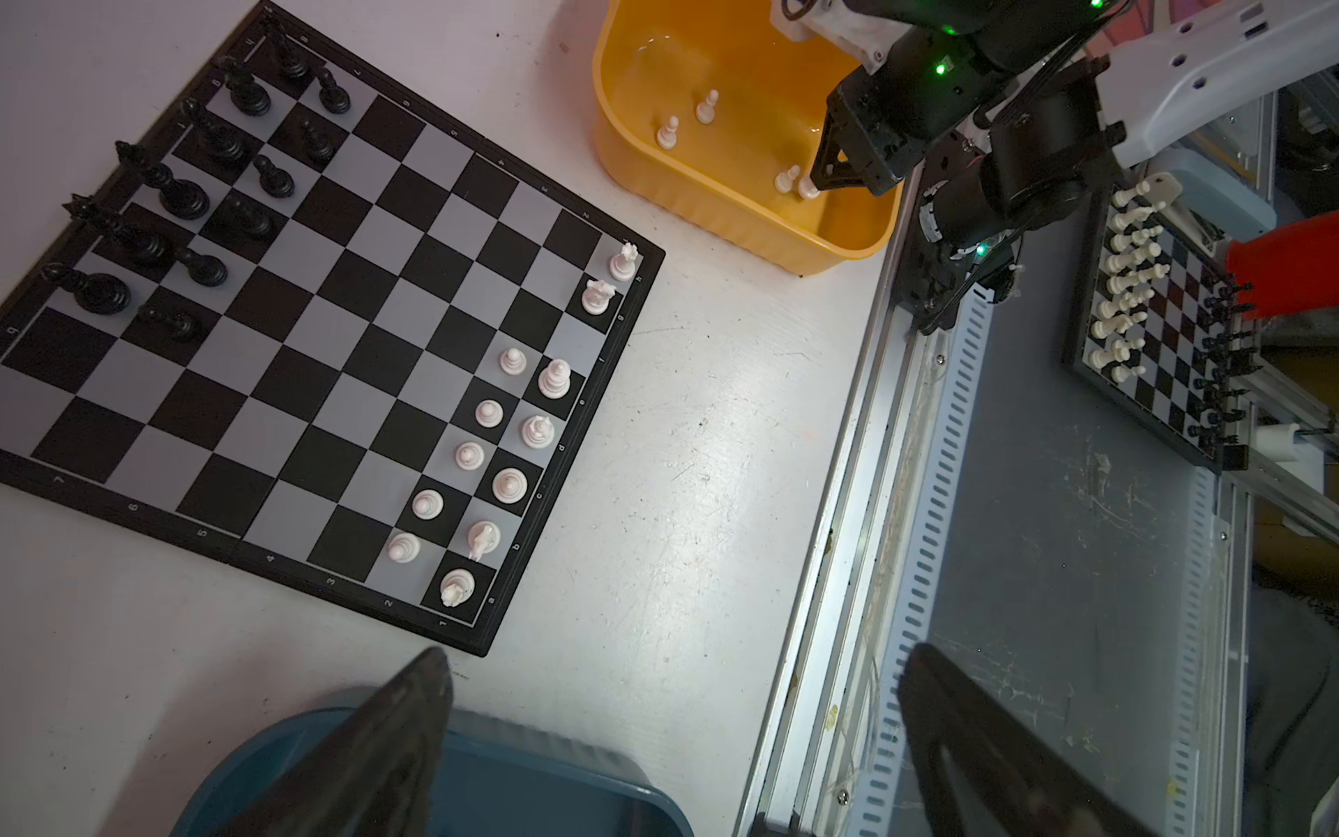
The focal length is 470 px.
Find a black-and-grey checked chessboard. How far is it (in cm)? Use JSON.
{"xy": [258, 443], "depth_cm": 25.7}
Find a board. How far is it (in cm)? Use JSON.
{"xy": [1160, 396], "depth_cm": 50.8}
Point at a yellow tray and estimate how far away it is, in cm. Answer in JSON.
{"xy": [671, 50], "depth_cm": 38.8}
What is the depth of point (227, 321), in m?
0.259
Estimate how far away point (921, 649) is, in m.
0.089
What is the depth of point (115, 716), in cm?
23.7
